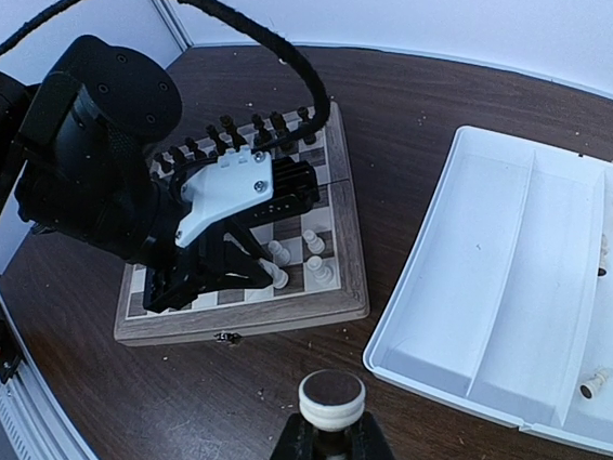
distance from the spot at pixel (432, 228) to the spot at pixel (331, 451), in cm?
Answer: about 27.6 centimeters
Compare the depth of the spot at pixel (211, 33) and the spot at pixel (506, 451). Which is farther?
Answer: the spot at pixel (211, 33)
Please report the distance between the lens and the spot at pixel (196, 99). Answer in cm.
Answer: about 63.6 centimeters
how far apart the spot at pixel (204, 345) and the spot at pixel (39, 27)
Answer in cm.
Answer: about 71.3 centimeters
